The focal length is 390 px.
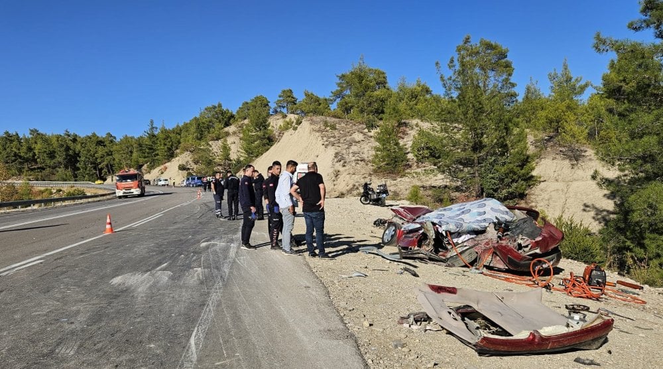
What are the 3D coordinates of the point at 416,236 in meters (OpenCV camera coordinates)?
(1.84, 1.13, 8.52)

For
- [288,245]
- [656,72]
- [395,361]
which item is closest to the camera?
[395,361]

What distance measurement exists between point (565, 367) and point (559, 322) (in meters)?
0.72

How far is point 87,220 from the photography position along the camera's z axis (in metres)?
16.2

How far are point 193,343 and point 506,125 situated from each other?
2012cm

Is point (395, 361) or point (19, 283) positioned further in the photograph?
point (19, 283)

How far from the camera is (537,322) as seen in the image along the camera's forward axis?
13.9ft

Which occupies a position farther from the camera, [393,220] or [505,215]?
[393,220]

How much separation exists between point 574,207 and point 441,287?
908 inches

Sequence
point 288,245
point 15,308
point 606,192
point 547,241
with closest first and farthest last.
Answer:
point 15,308, point 547,241, point 288,245, point 606,192

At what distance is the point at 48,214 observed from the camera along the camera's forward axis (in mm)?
20234

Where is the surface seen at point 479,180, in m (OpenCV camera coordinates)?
(7.93, -0.23, 21.05)

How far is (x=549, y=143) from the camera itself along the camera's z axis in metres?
30.6

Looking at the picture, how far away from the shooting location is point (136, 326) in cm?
430

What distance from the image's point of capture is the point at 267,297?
17.9ft

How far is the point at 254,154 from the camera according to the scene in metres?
58.9

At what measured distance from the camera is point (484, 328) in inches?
170

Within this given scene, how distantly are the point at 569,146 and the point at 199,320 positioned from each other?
30.9 meters

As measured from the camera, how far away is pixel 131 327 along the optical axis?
427 centimetres

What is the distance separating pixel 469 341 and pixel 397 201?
2176cm

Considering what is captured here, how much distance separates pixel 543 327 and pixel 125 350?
13.7 feet

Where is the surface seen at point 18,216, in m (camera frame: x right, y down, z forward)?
(-15.34, 1.58, 19.22)

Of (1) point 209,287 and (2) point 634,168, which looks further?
(2) point 634,168
